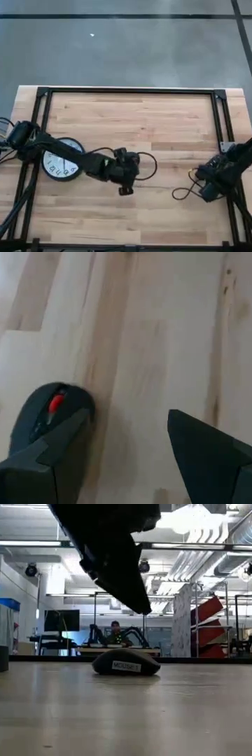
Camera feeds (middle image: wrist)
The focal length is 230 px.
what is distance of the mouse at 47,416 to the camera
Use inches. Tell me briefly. Along the camera's viewing axis, the mouse at 47,416 is 6.5 in out.
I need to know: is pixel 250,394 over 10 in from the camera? no
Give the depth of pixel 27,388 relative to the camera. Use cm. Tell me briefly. The z-distance from the camera to pixel 27,388 is 21.1 cm.
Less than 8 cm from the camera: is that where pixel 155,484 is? no
